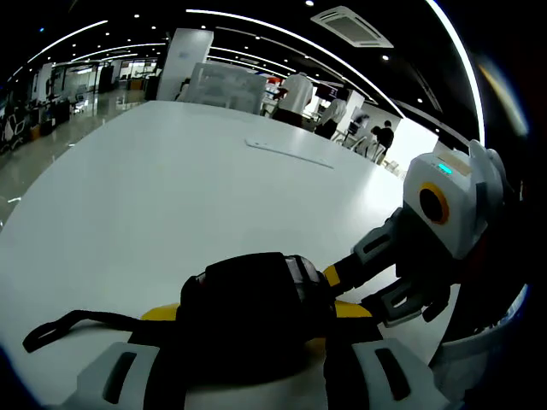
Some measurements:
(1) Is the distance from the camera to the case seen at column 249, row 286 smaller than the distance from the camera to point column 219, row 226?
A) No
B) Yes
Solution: B)
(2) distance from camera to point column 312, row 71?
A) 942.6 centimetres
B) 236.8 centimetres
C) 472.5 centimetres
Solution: C)
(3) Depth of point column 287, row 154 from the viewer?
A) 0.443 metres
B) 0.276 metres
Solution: A)
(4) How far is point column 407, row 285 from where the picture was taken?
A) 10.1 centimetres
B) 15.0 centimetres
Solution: A)
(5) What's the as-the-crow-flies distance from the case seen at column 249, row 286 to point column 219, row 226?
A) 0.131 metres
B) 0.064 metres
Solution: A)
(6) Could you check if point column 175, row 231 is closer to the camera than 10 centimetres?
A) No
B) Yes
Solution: A)
